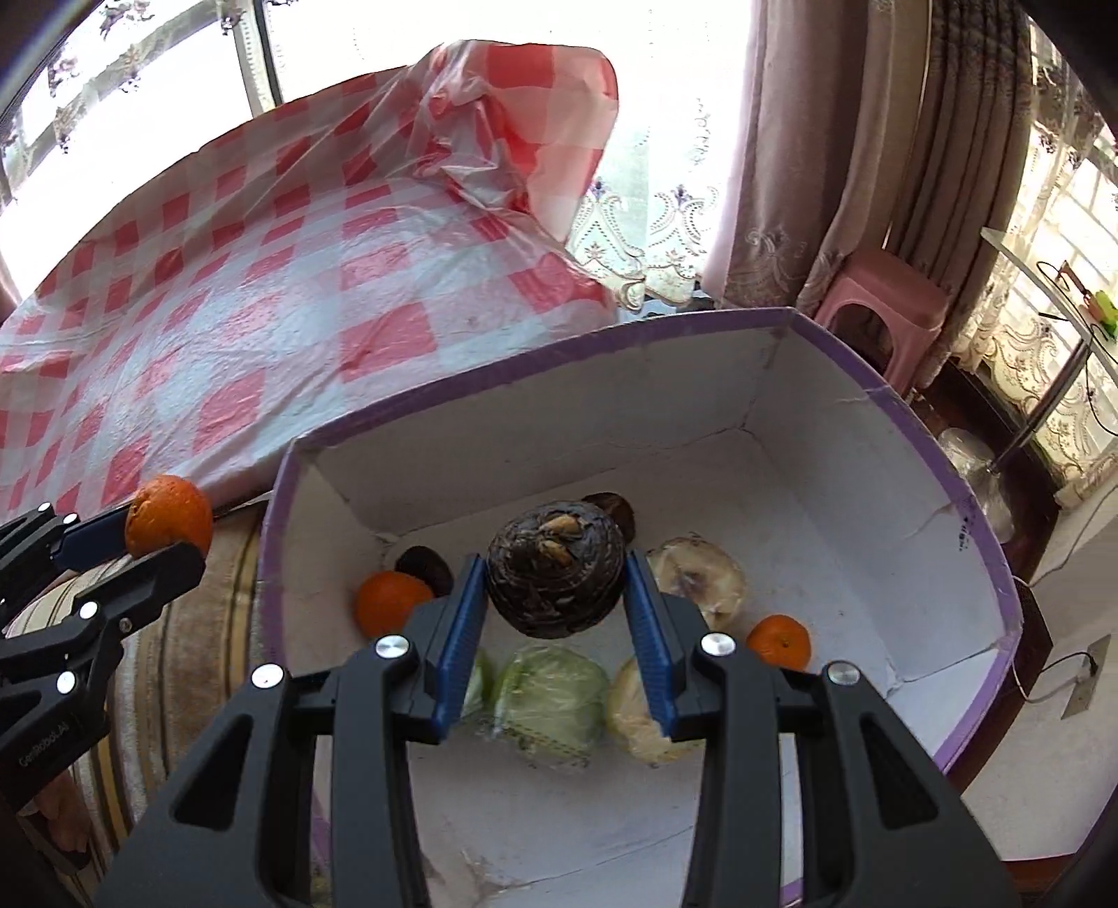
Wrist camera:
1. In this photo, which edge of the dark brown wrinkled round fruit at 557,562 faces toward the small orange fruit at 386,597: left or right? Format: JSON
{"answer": "left"}
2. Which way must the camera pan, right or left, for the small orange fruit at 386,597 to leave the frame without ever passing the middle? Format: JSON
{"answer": "right"}
